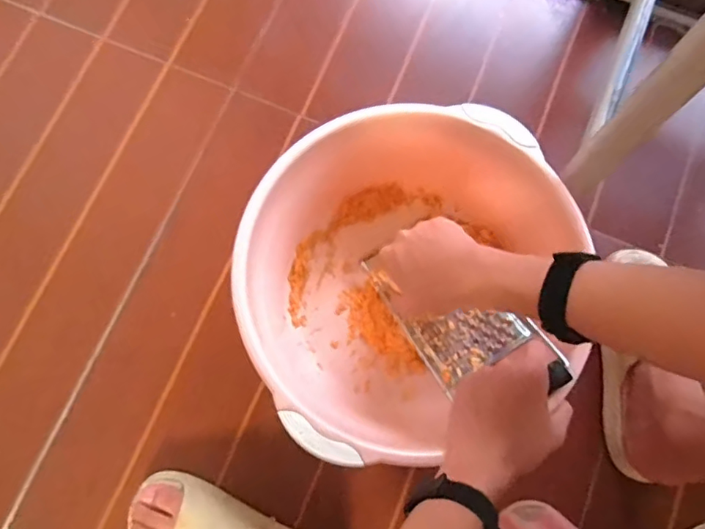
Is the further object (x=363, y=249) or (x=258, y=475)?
(x=363, y=249)

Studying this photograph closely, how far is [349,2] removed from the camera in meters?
0.812

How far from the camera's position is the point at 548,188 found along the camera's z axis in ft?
1.821

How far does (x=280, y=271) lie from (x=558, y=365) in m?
0.327

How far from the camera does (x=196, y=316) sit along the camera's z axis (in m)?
0.699

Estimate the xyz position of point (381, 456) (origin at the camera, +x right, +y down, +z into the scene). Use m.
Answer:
(0.026, 0.173, 0.483)

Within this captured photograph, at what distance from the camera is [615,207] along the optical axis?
2.293 ft

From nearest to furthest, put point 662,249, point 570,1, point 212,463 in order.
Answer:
point 212,463 < point 662,249 < point 570,1

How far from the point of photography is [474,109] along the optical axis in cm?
57.3

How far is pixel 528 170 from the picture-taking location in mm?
558

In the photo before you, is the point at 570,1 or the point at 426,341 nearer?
the point at 426,341

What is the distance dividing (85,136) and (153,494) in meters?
0.500

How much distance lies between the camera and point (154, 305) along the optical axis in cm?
67.7

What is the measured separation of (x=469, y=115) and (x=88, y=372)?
0.529 meters

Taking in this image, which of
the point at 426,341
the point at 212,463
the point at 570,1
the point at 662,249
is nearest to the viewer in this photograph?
the point at 426,341

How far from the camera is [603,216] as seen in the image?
2.279 ft

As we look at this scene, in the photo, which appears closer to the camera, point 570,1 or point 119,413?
point 119,413

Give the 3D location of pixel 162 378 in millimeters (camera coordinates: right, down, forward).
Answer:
(-238, 142, 678)

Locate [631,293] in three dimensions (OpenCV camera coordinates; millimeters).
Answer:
(177, 19, 342)

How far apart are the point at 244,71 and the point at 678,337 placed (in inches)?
26.38

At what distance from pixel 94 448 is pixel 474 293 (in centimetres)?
49.3

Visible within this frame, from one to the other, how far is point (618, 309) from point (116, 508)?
21.38 inches

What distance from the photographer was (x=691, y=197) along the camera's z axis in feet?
2.311
